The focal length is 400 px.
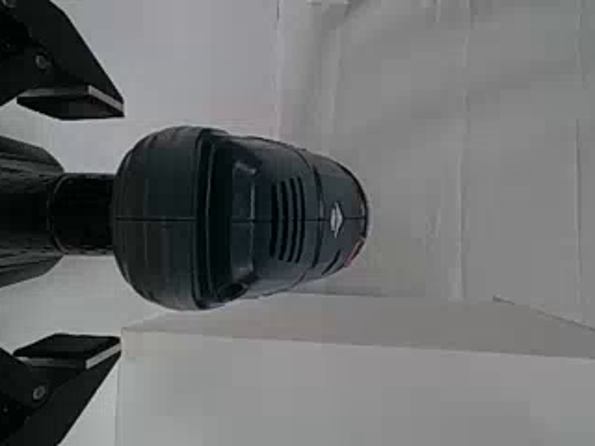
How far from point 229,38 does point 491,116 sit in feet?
1.901

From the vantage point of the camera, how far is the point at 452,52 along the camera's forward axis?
865 mm

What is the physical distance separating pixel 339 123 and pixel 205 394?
27.45 inches

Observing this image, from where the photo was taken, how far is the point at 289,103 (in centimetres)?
89.2

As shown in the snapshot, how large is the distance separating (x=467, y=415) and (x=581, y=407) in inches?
2.81

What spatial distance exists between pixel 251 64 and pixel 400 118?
0.353 metres

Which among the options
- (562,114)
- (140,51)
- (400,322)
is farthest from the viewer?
(562,114)

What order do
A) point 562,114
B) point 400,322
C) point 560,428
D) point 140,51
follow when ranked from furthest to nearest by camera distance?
1. point 562,114
2. point 400,322
3. point 140,51
4. point 560,428

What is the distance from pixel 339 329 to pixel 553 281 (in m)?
0.669

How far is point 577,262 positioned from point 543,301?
0.103m

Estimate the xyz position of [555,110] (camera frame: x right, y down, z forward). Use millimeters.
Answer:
(536, -234, 828)

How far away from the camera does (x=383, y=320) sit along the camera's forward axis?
38.2cm

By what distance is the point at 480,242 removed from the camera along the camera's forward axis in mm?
822

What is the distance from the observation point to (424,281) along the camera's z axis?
0.827 metres

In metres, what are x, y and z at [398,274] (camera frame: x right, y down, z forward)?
(0.211, 0.107, 0.835)

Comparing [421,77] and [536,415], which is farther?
[421,77]

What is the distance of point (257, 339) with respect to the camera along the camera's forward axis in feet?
0.963

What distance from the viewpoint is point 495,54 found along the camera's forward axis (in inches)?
33.62

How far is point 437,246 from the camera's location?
0.831m

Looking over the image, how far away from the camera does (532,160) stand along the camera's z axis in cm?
82.4

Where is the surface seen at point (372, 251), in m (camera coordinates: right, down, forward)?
(0.159, 0.061, 0.845)

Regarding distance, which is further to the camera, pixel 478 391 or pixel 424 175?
pixel 424 175

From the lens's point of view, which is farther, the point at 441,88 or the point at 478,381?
the point at 441,88
